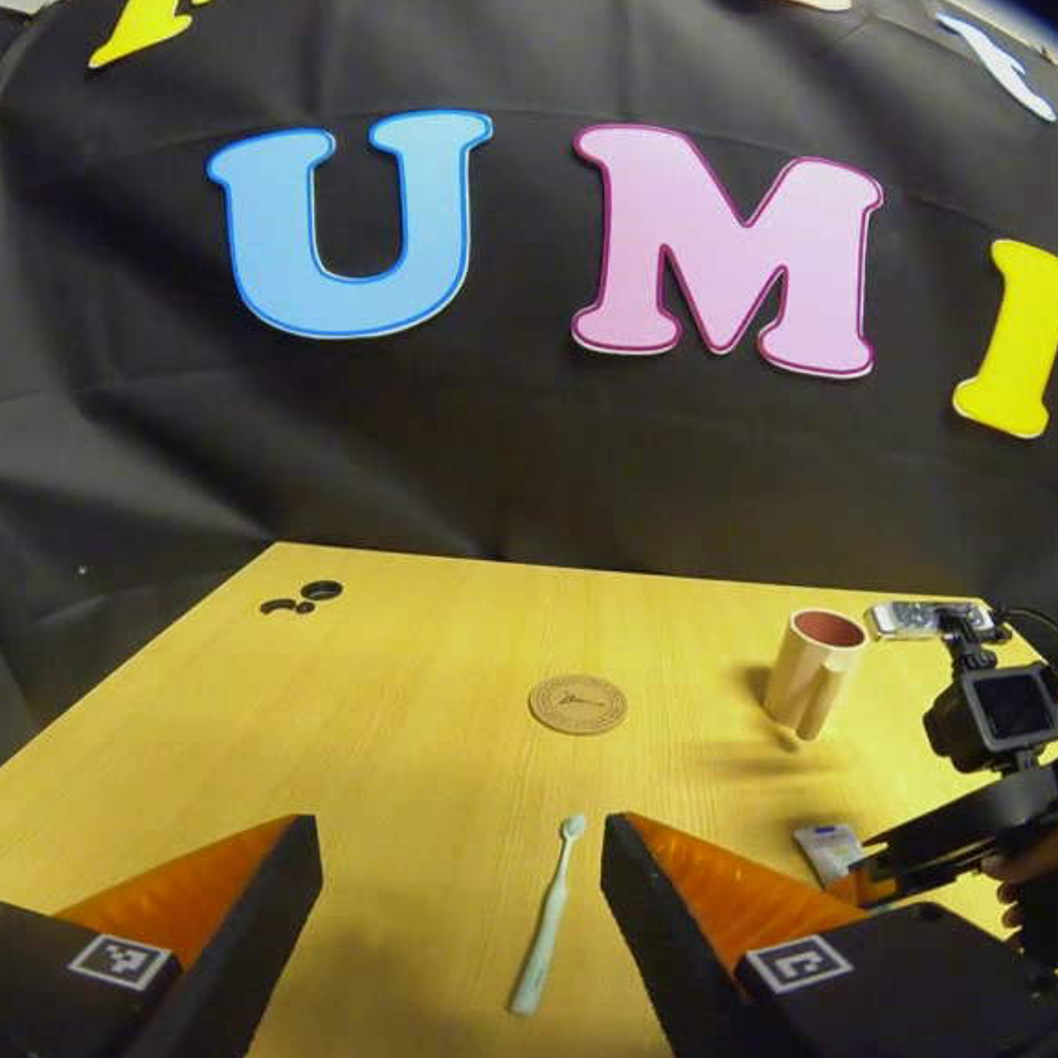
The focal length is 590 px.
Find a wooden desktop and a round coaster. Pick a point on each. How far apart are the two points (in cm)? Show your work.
Wooden desktop: at (392, 698), depth ~ 50.4 cm
Round coaster: at (577, 704), depth ~ 49.8 cm
Difference across the image ~ 16.3 cm
Depth difference = 50.4 - 49.8 = 0.6 cm
Straight-line distance = sqrt(difference across the image**2 + depth difference**2) = sqrt(16.3**2 + 0.6**2) = 16.3 cm
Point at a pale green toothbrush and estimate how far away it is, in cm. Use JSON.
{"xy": [550, 922], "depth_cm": 27.6}
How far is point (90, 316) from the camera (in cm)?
61.8
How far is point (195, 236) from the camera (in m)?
0.570
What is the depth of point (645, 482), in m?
0.670
